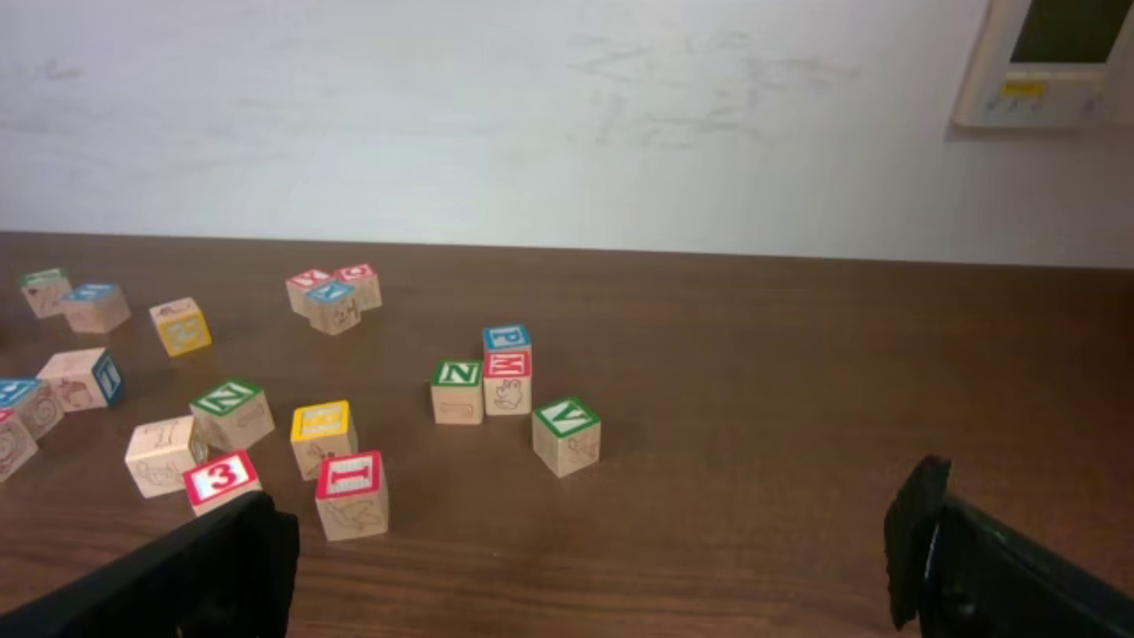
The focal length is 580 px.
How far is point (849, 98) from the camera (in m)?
0.535
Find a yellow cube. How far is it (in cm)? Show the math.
Position in the image: (179, 318)
Edge pixels: (173, 302), (189, 351)
Size in the image = sqrt((189 - 173)^2 + (351 - 302)^2) = 52 px
Real size: about 3.9 cm
Distance from the camera = focal length * real size / size in the image = 580 * 3.9 / 52 = 43.5 cm
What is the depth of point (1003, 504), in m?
0.319
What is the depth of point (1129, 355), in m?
0.452
